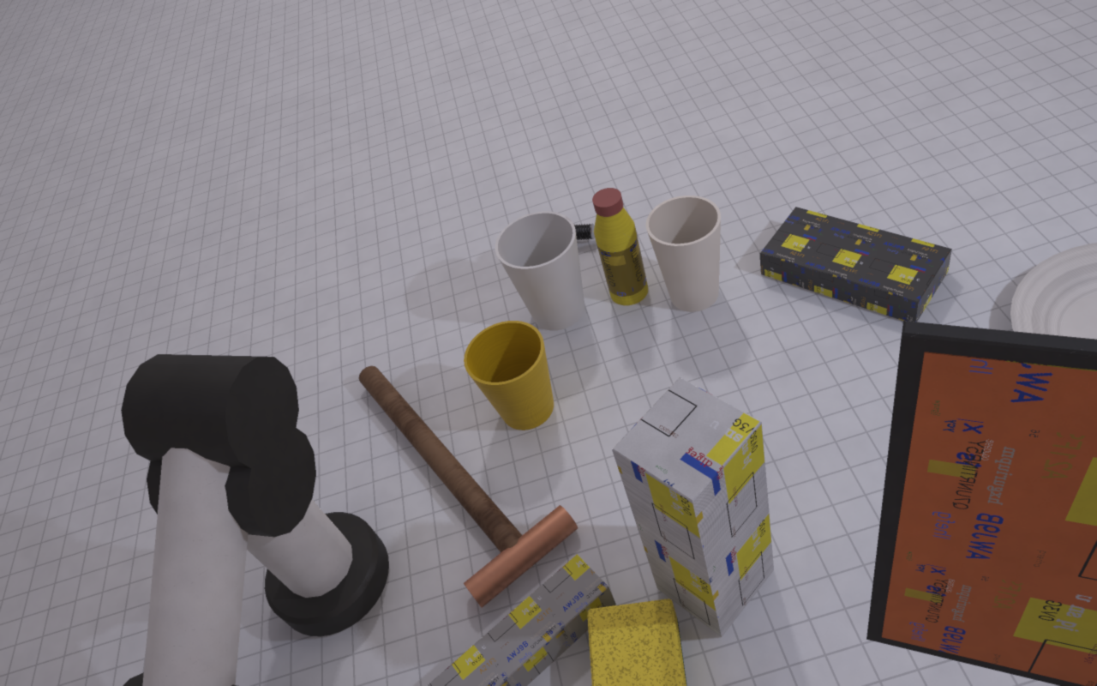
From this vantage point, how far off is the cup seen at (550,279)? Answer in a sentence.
The z-distance from the camera to the cup seen at (550,279) is 861 millimeters.
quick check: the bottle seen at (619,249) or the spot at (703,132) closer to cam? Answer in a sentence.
In the comparison between the bottle seen at (619,249) and the spot at (703,132), the closer to the camera is the bottle seen at (619,249).
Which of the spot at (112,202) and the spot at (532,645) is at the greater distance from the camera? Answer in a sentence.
Of the spot at (112,202) and the spot at (532,645), the more remote from the camera is the spot at (112,202).
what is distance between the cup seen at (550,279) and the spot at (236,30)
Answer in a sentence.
The segment joining the cup seen at (550,279) and the spot at (236,30) has a length of 1187 millimeters.
